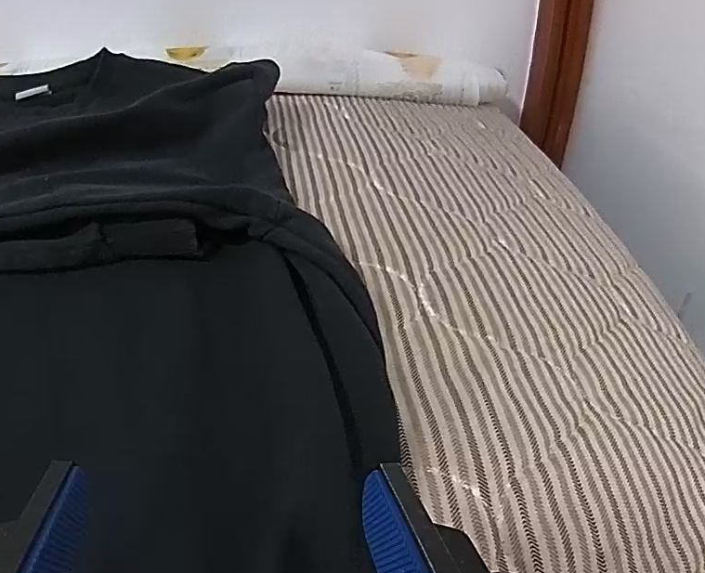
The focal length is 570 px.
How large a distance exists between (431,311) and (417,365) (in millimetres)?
50

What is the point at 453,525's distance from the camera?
221 millimetres

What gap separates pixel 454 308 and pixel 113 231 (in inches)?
8.03

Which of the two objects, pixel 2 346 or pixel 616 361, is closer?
pixel 2 346

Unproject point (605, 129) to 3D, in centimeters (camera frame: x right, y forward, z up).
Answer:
(30.5, 61.7, 18.3)

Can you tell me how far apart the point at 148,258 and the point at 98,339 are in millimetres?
72

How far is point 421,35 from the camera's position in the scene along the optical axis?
0.663 m

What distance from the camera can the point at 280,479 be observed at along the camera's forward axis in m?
0.217

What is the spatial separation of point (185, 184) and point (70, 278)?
0.095 m

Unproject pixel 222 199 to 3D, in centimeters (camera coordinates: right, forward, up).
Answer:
(-7.4, 32.7, 5.1)

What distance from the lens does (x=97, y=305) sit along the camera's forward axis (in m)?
0.288

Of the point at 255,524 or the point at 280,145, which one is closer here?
the point at 255,524

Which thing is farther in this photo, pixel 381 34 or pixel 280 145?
pixel 381 34

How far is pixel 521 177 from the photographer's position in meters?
0.508

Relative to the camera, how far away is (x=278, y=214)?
332 mm

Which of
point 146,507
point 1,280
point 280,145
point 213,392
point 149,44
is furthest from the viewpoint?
point 149,44

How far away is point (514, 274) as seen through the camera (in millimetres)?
371

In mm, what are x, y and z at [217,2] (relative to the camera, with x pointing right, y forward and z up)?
(-139, 590, 328)

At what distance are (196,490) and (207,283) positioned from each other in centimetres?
13.3

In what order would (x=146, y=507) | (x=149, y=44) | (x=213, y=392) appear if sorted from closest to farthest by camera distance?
(x=146, y=507) → (x=213, y=392) → (x=149, y=44)

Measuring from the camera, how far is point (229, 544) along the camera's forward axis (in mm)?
191

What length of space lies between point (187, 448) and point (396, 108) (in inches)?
18.85

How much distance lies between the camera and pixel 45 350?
254mm
